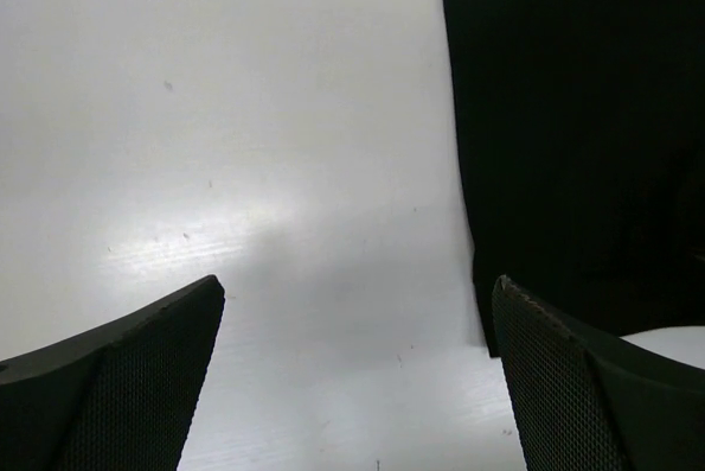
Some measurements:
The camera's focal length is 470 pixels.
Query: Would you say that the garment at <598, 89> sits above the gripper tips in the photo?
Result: Yes
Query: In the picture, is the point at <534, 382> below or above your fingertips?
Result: Below
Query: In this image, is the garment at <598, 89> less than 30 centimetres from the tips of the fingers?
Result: No
